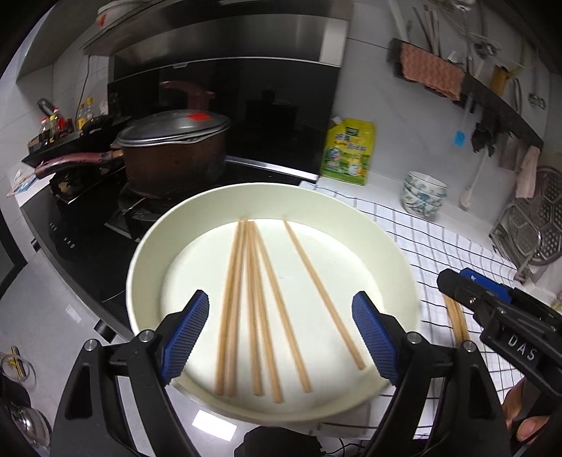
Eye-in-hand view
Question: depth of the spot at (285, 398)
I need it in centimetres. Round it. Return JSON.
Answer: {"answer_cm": 14}

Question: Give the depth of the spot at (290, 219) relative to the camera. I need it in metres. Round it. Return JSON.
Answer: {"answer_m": 0.33}

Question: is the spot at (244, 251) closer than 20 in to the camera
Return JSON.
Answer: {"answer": true}

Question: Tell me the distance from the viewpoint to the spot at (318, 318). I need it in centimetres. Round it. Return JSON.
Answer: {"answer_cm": 21}

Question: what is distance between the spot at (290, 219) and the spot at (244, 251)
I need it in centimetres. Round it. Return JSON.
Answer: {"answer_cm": 10}

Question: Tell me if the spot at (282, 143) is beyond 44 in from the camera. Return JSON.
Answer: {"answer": false}

